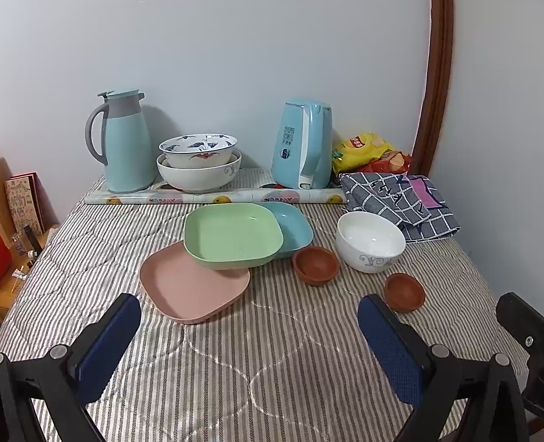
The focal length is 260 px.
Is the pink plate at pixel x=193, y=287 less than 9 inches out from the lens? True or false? False.
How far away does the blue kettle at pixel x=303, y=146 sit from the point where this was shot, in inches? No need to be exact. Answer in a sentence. From the viewpoint of this photo, the blue kettle at pixel x=303, y=146 is 21 inches away.
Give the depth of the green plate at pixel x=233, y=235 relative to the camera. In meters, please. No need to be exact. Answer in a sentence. The estimated depth of the green plate at pixel x=233, y=235 from the camera is 0.41 meters.
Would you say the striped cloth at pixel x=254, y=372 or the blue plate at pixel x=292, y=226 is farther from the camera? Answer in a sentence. When the striped cloth at pixel x=254, y=372 and the blue plate at pixel x=292, y=226 are compared by camera distance, the farther is the blue plate.
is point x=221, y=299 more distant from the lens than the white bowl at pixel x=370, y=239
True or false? False.
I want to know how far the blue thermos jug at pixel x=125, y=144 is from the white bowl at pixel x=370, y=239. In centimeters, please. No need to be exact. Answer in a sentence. The actual distance between the blue thermos jug at pixel x=125, y=144 and the white bowl at pixel x=370, y=239 is close to 54 centimeters.
